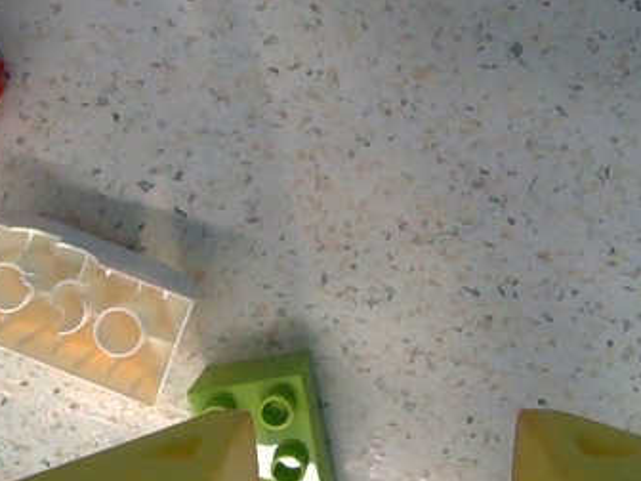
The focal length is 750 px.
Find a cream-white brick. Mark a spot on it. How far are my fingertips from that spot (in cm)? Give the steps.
Where the fingertips would meet: at (384, 449), depth ≈ 9.3 cm
Cream-white brick: at (67, 306), depth ≈ 19.4 cm
Ahead = object depth − fingertip depth = 19.4 − 9.3 = 10.1 cm
Right of the fingertips ≈ -8.1 cm
Down from the fingertips ≈ 0.0 cm
Total distance = √(ahead² + right² + down²) = √(10.1² + (-8.1)² + 0.0²) = 12.9 cm
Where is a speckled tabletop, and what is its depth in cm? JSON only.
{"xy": [617, 90], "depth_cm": 20.5}
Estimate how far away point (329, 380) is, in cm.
21.5
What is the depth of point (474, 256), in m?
0.210
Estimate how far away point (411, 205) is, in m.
0.210
